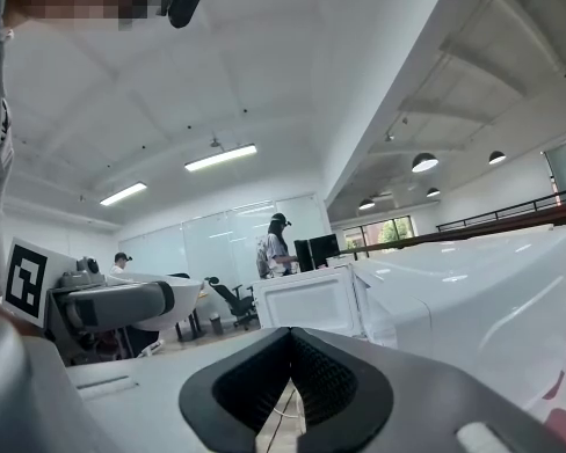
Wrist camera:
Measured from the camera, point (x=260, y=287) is 59.9 centimetres away.
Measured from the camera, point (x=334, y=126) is 232.1 centimetres away.
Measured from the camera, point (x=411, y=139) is 367.6 centimetres away.
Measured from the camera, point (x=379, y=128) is 153.6 centimetres away.
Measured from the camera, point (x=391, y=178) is 479.6 centimetres away.
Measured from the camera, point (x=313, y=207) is 370.5 centimetres away.
